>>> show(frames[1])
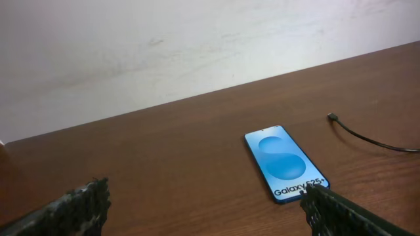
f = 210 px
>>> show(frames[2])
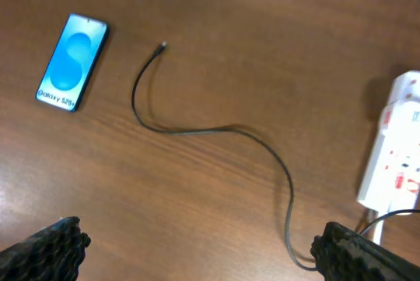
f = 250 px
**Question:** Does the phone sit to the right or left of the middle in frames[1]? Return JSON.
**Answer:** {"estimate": "right"}

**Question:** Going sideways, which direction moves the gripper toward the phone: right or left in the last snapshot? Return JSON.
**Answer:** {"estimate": "left"}

